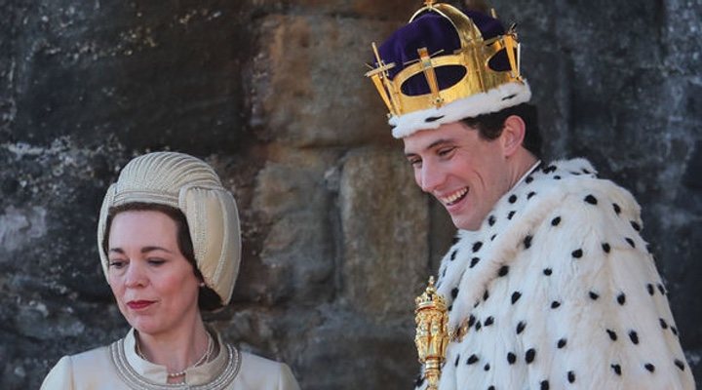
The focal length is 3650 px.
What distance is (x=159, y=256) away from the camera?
8656 mm

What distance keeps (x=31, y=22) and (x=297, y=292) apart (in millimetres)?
1104

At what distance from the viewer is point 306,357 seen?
10.6m

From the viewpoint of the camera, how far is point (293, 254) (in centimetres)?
1062

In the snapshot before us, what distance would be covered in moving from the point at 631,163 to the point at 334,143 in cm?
102

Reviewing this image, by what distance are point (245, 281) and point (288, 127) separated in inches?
18.4

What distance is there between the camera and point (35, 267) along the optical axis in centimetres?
1054

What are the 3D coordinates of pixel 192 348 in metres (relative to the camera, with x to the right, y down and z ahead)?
(-0.39, 0.37, 8.87)

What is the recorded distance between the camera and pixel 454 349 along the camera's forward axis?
8.34 m

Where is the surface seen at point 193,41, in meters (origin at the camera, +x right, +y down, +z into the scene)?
(-0.46, -0.45, 10.61)

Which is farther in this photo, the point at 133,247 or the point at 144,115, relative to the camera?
the point at 144,115

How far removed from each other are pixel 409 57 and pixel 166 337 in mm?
912

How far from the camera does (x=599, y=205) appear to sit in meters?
8.01

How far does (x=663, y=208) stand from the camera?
11.1 meters

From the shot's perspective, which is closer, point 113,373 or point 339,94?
point 113,373

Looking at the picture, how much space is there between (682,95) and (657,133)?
14 centimetres

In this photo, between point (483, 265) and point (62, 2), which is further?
point (62, 2)

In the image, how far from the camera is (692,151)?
36.4ft

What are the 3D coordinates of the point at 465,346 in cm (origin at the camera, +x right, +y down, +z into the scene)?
(26, 34, 826)

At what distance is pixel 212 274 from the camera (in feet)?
28.8

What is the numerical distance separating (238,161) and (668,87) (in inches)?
55.6
